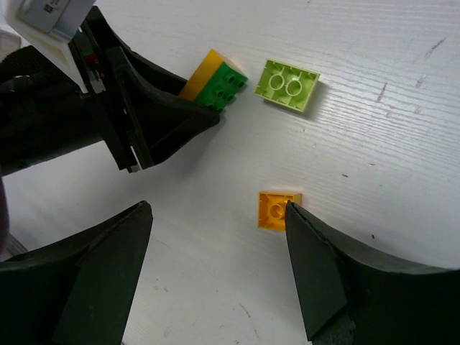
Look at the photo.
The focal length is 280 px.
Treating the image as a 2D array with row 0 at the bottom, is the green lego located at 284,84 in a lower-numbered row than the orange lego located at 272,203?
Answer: No.
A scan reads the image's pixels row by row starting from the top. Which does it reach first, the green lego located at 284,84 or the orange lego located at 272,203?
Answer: The green lego.
